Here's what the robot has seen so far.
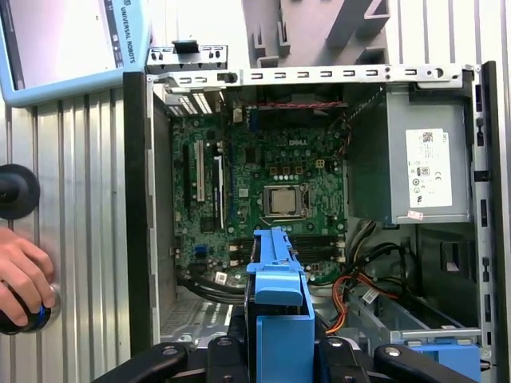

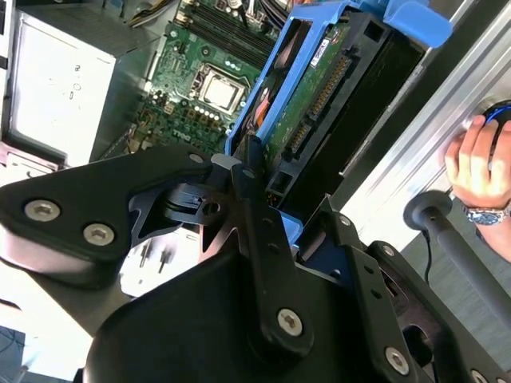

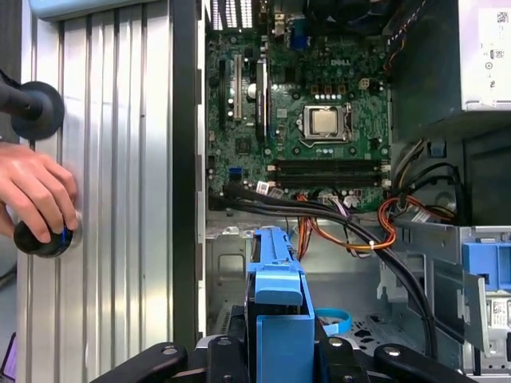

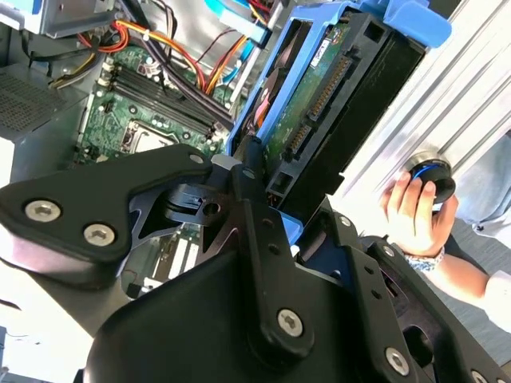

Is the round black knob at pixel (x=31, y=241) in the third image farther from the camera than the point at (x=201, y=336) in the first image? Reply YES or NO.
YES
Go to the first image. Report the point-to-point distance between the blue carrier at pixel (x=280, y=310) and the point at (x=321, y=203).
0.348 m
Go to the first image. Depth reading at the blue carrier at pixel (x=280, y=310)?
0.118 m
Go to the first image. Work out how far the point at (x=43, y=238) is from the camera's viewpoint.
0.471 m
